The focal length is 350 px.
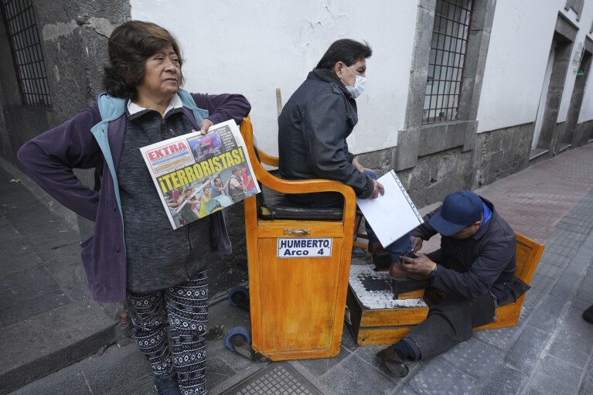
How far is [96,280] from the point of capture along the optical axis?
1.50 m

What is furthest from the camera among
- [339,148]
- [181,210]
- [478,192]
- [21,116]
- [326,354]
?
[478,192]

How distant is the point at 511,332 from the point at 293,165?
2046 mm

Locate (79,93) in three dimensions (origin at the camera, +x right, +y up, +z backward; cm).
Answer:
(-128, 62, -209)

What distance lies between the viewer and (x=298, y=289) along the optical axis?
6.77 ft

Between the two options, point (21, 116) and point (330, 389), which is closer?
point (330, 389)

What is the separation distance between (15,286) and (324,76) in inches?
106

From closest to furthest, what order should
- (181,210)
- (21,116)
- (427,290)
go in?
(181,210) < (427,290) < (21,116)

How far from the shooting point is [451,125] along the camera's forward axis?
209 inches

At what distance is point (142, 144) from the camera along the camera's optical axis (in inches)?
55.7

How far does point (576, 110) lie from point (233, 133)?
48.5 feet

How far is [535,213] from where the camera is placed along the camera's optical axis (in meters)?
5.31

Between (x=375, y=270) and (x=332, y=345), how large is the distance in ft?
2.30

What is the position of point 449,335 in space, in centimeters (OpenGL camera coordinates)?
(99, -89, -229)

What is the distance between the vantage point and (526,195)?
634 centimetres

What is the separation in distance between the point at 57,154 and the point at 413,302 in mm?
2147

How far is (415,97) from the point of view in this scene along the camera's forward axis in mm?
4508

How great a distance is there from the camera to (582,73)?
1166 centimetres

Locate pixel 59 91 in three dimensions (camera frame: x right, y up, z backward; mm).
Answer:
(-1551, 692, -2311)

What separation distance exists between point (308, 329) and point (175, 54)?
66.3 inches

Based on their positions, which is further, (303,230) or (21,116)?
(21,116)

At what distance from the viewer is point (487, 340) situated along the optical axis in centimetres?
250

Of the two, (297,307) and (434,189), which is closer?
(297,307)
